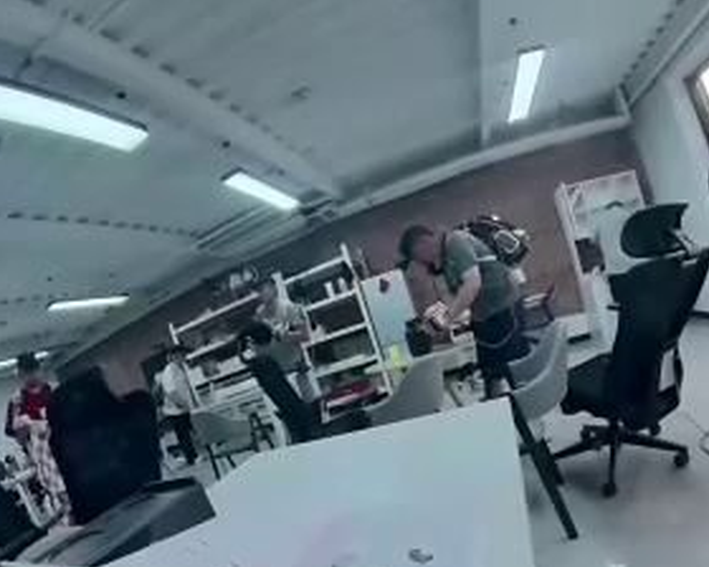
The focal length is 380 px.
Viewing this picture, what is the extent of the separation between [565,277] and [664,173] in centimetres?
162.0

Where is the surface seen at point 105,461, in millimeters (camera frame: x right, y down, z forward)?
(-852, 540, 1070)

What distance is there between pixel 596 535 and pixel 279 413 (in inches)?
62.44

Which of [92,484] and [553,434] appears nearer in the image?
[92,484]

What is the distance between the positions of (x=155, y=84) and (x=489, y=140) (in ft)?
11.534

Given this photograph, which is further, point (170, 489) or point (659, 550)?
point (659, 550)

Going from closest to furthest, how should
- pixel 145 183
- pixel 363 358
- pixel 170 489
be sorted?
pixel 170 489 < pixel 145 183 < pixel 363 358

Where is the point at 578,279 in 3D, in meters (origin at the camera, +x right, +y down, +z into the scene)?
(2.519, -0.150, 4.007)

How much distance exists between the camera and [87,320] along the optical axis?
15.503 feet

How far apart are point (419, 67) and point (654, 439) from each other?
3142 mm

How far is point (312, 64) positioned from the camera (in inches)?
108.81

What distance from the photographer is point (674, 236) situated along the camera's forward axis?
1057mm

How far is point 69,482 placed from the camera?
1.067 meters

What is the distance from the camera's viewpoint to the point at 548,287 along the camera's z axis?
411.7 cm

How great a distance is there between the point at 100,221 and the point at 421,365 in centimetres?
368.3

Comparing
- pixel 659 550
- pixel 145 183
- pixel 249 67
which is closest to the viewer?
pixel 659 550

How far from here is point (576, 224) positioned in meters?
4.015

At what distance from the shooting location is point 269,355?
1.844 m

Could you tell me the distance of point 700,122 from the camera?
9.901ft

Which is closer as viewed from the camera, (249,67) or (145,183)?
(249,67)

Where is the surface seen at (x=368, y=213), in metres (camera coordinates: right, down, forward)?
(0.162, -0.842, 4.748)

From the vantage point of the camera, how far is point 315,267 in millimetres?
4797

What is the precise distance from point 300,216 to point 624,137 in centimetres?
395.7
